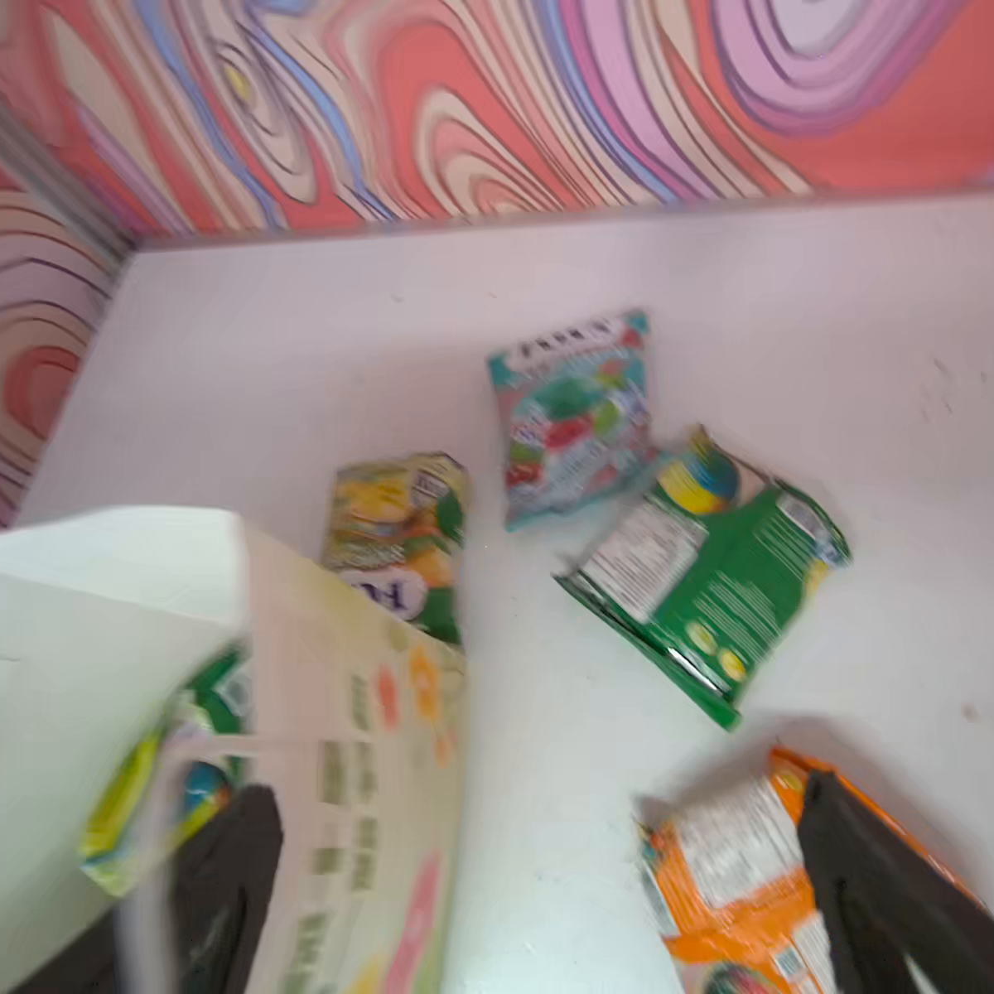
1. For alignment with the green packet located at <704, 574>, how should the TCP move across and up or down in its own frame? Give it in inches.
Move 4.5 in to the right and 4.5 in down.
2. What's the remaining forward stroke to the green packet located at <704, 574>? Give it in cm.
Estimated 23.1 cm.
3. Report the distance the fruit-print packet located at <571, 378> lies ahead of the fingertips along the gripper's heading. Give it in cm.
Looks like 35.1 cm.
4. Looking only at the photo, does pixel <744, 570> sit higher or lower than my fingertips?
In the photo, pixel <744, 570> appears higher than the fingertips.
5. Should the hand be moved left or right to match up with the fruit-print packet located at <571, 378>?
Confirmed: right.
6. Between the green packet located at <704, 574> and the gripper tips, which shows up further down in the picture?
The gripper tips are further down in the picture.
